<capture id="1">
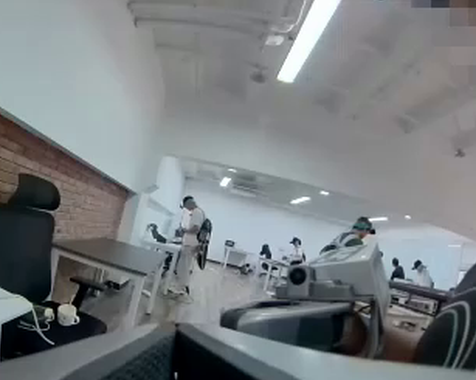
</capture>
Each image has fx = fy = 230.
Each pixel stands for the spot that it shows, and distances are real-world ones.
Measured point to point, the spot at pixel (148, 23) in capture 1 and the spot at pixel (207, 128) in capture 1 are 169 cm apart.
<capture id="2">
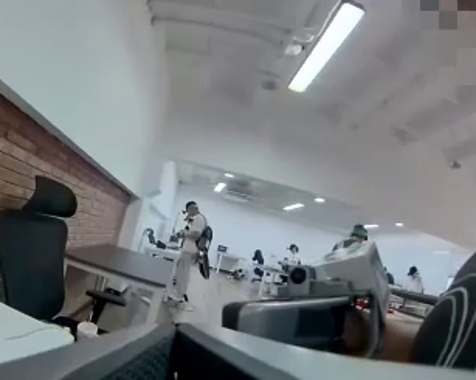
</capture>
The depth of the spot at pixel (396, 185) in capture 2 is 392 cm.
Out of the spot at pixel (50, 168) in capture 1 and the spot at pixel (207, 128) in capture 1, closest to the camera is the spot at pixel (50, 168) in capture 1.
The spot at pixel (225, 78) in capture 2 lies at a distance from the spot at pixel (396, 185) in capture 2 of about 332 cm.
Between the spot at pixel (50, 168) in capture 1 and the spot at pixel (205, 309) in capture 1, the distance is 282 cm.
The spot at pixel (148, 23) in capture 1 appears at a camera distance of 180 cm.
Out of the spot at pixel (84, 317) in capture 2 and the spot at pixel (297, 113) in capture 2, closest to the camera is the spot at pixel (84, 317) in capture 2.
